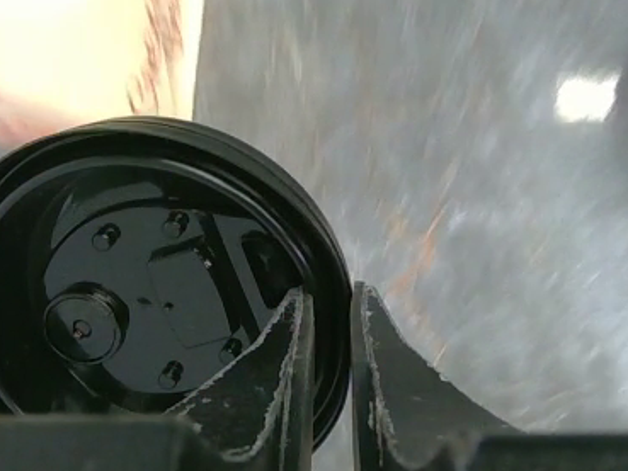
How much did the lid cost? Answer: The photo can't tell me that.
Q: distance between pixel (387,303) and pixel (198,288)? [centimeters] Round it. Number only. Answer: 18
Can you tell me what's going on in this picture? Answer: A gripper's two dark fingers are closed around the rim of a round, shiny black plastic lid above a blurry grey surface.
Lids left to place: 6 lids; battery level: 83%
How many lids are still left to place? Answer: There are 6 lids left to place.
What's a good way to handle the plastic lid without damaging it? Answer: Hold it gently by the rim.
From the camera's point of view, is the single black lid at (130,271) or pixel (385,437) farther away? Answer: single black lid at (130,271)
